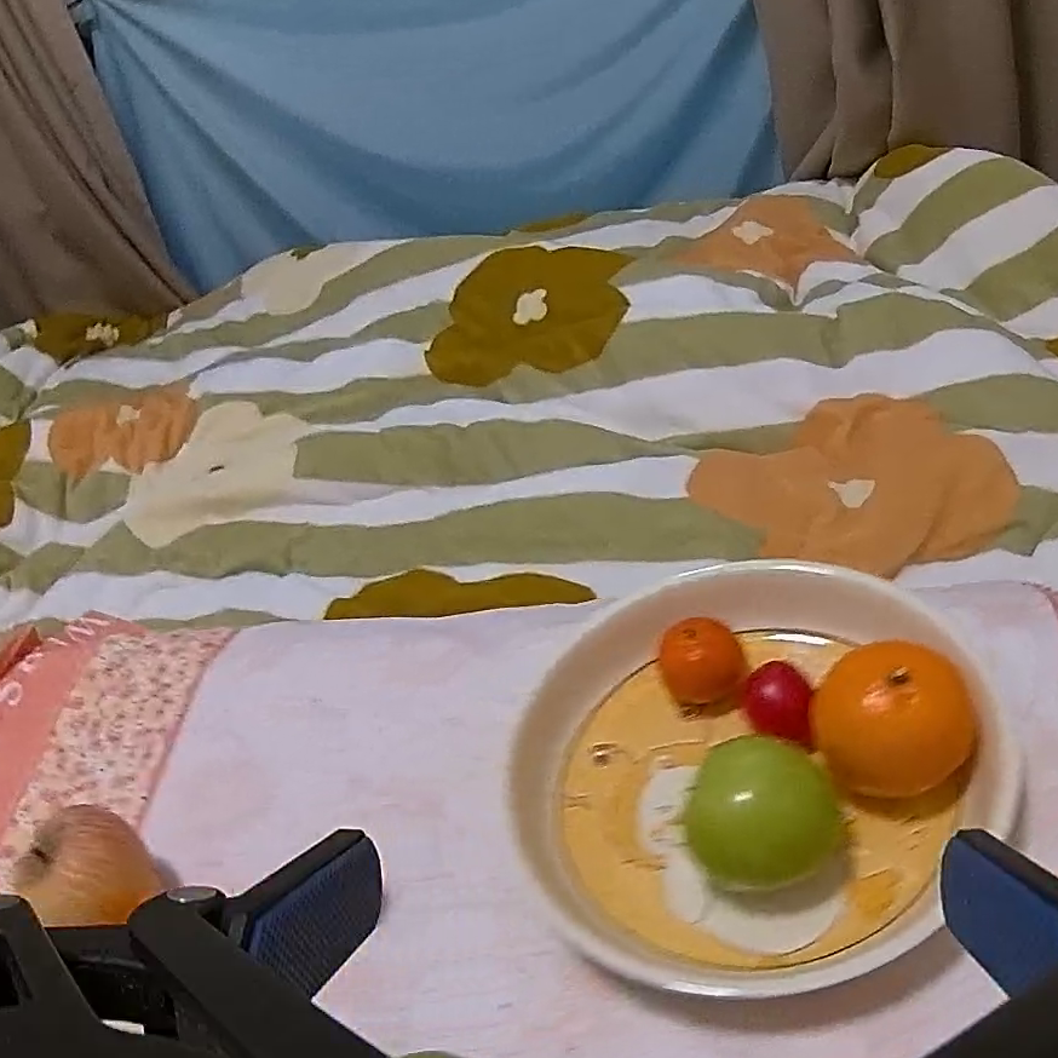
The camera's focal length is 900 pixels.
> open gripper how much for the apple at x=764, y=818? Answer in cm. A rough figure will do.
6
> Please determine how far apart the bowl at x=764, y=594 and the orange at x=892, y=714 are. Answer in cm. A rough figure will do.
11
